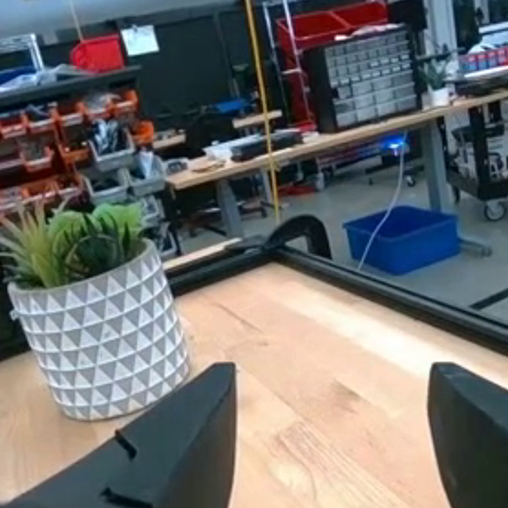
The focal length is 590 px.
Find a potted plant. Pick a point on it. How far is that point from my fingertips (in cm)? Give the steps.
Where the fingertips would meet: pixel (330, 383), depth ≈ 10.9 cm
Potted plant: pixel (90, 284), depth ≈ 46.0 cm
Forward = object depth - fingertip depth = 46.0 - 10.9 = 35.1 cm
Right of the fingertips ≈ -15.3 cm
Down from the fingertips ≈ -1.7 cm
Total distance = √(forward² + right² + down²) = √(35.1² + (-15.3)² + (-1.7)²) = 38.3 cm
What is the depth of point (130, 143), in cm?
216.0
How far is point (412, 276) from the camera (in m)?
2.75
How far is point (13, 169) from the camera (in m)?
2.05
